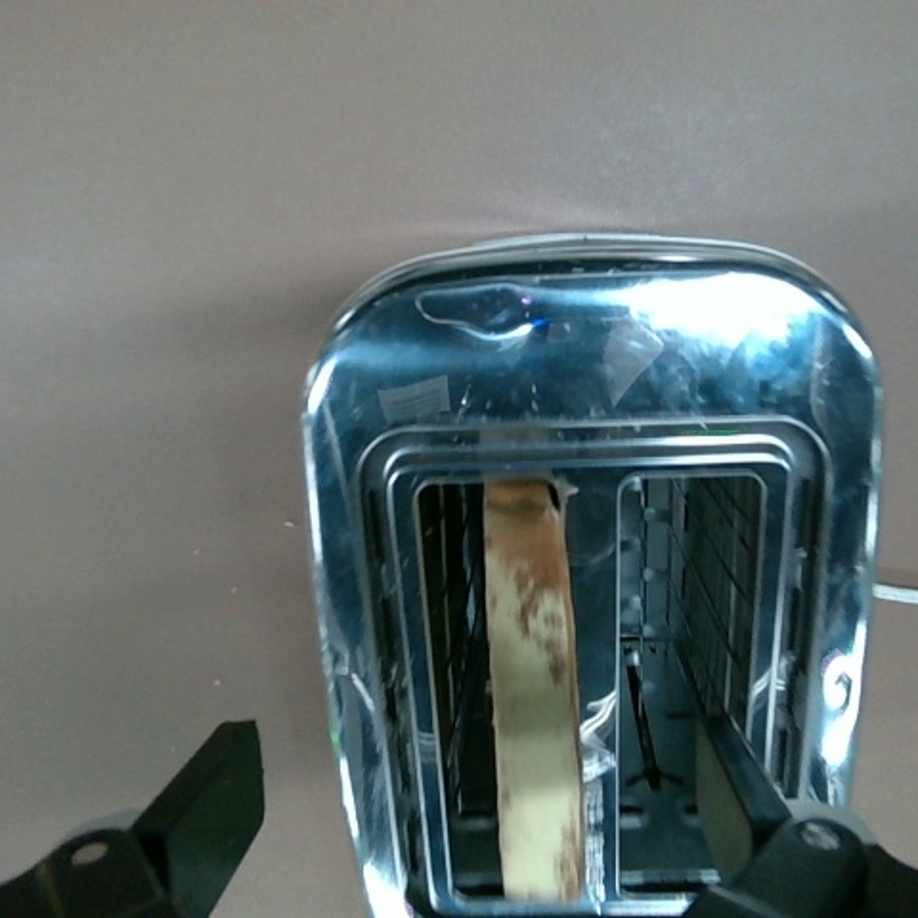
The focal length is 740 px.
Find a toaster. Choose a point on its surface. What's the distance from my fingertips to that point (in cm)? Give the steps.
Where the fingertips would meet: at (479, 731), depth ~ 16.4 cm
Toaster: at (645, 412), depth ~ 17.7 cm
Forward = object depth - fingertip depth = 17.7 - 16.4 = 1.3 cm
Right of the fingertips ~ 3.9 cm
Down from the fingertips ~ -7.2 cm
Distance = sqrt(forward**2 + right**2 + down**2) = sqrt(1.3**2 + 3.9**2 + (-7.2)**2) = 8.3 cm
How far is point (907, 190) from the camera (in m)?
0.333
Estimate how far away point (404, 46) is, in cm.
32.0
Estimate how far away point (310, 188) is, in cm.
33.8
